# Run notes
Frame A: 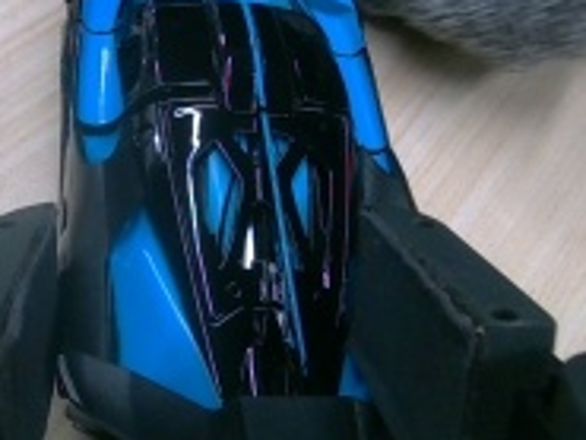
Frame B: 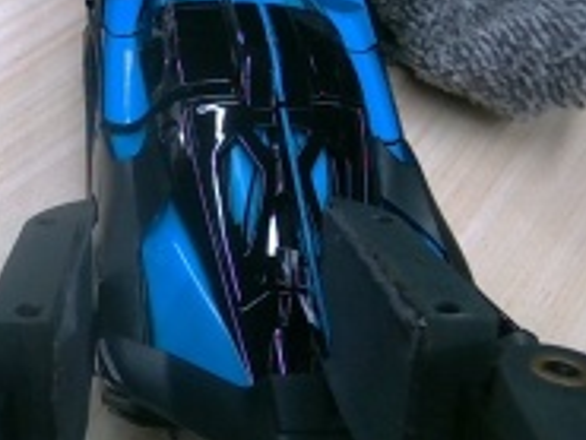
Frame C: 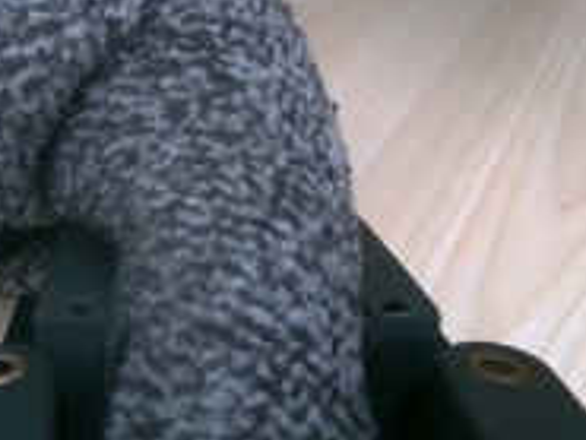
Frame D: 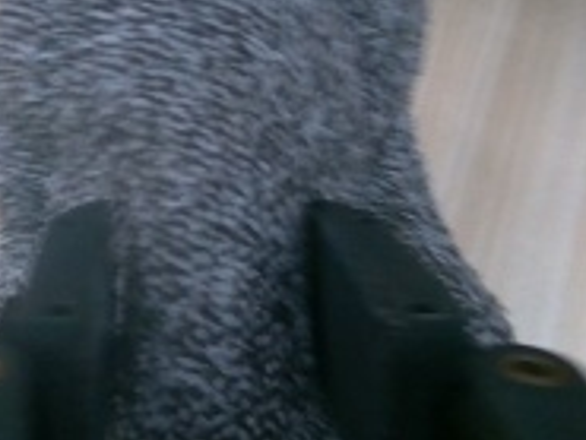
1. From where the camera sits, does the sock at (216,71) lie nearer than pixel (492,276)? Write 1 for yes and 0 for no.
1
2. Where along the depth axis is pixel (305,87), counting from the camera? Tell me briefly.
107 millimeters from the camera.
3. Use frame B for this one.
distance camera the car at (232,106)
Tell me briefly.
Depth: 109 millimeters.
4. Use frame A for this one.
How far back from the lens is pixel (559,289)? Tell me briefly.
Somewhere near 169 millimeters.
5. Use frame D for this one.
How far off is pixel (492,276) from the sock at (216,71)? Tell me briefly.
Best guess: 95 millimeters.
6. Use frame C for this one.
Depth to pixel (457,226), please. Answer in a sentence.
The depth is 153 millimeters.
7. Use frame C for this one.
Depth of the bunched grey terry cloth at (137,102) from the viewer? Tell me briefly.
70 millimeters from the camera.
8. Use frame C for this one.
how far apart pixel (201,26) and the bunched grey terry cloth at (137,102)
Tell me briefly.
Around 11 millimeters, point to point.
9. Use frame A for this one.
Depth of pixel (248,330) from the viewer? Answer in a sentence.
Its depth is about 92 millimeters.
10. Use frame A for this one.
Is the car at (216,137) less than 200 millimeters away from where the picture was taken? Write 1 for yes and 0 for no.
1
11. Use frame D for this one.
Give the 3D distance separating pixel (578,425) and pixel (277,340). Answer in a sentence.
They're about 37 millimeters apart.
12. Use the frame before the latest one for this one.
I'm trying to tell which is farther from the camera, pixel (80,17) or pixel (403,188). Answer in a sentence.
The farther one is pixel (403,188).
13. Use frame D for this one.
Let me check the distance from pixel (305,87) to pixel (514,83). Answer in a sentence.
The distance is about 106 millimeters.
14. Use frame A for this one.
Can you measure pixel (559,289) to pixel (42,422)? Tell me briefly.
approx 125 millimeters
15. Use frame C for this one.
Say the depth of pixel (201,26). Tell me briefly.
Approximately 73 millimeters.
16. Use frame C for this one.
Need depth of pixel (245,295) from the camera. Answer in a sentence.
I'd estimate 63 millimeters.
